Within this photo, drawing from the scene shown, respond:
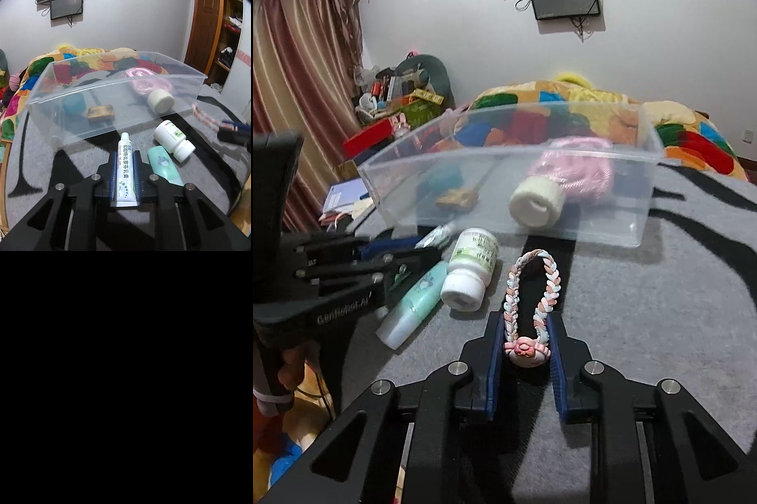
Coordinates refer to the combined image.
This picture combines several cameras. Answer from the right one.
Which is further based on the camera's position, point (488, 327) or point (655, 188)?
point (655, 188)

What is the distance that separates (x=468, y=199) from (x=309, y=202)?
178.6 cm

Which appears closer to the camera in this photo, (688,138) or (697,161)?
(697,161)

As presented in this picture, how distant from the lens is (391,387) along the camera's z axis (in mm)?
65

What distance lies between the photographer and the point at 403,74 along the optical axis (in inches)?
57.82

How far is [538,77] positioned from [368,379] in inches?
70.97

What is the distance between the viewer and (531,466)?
0.262 feet

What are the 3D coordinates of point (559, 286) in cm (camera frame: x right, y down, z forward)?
(2.9, 1.9, 13.5)

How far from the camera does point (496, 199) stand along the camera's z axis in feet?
0.608

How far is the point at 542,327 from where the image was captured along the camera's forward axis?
0.119 metres

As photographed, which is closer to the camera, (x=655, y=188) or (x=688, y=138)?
(x=655, y=188)

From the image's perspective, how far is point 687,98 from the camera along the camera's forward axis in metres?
1.078

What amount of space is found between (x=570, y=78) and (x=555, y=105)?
58.34 inches

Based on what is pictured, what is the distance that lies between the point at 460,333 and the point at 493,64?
184.5 centimetres

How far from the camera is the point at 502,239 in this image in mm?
200

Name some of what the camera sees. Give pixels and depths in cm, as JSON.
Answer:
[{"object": "patchwork quilt", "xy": [682, 130], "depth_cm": 49.4}]

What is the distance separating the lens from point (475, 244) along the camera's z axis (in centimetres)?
15.8

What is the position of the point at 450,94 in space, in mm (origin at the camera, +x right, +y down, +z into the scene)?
(-430, -1182, 1599)
